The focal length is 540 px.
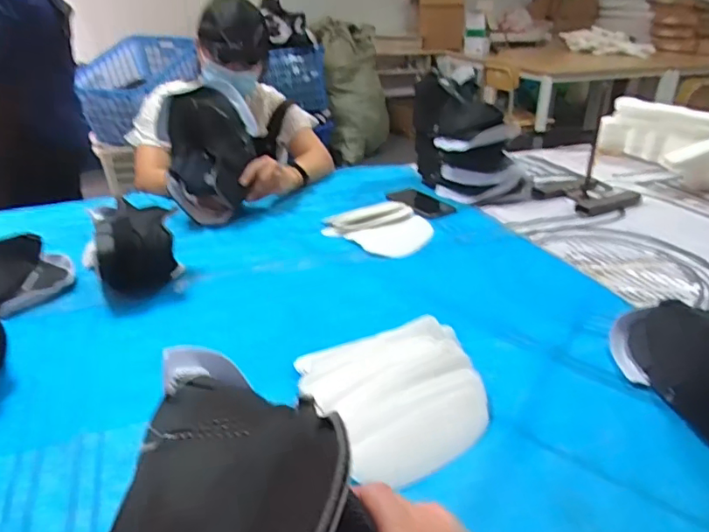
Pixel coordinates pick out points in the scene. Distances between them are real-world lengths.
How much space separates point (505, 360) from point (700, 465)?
218 millimetres

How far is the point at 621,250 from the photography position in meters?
0.902

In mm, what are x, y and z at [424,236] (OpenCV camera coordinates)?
(127, -53, 979)

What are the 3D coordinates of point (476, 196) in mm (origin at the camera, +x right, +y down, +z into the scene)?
(246, -140, 1085)

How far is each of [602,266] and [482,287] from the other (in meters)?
0.218

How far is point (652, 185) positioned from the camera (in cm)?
115.1

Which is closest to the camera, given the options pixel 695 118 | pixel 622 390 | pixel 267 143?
pixel 622 390

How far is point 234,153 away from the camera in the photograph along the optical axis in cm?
104.3

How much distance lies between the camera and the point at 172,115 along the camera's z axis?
1.041m

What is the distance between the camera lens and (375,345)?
25.59 inches

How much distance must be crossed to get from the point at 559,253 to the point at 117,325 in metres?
0.704

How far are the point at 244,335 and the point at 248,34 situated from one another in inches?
29.87

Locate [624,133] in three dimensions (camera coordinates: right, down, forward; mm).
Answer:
(667, -327, 1330)

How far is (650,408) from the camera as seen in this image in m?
0.585

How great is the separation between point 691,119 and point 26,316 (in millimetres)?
1338

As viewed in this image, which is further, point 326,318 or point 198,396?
point 326,318

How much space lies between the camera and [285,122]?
1390 millimetres

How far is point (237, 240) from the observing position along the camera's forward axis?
977 mm

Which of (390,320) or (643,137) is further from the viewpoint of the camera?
(643,137)

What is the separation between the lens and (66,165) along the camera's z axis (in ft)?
4.889

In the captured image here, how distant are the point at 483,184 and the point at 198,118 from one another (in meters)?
0.560

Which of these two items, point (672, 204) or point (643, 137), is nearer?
point (672, 204)

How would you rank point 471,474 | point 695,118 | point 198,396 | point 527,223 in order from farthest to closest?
point 695,118 > point 527,223 > point 471,474 > point 198,396
